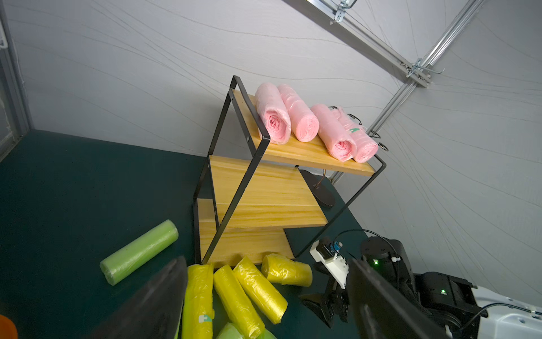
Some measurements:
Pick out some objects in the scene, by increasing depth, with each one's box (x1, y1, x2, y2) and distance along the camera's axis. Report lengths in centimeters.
1. pink plastic bag roll: [255, 82, 291, 144]; 26.6 cm
2. pink plastic bag roll: [278, 84, 319, 142]; 32.4 cm
3. yellow plastic bag roll: [181, 264, 214, 339]; 34.5 cm
4. green plastic bag roll: [100, 220, 178, 286]; 35.3 cm
5. pink plastic bag roll: [311, 104, 357, 162]; 35.3 cm
6. pink plastic bag roll: [332, 107, 379, 163]; 37.3 cm
7. yellow plastic bag roll: [213, 266, 265, 339]; 37.4 cm
8. wooden shelf rack: [193, 76, 386, 267]; 40.0 cm
9. yellow plastic bag roll: [233, 256, 287, 324]; 41.0 cm
10. yellow plastic bag roll: [261, 253, 312, 287]; 47.6 cm

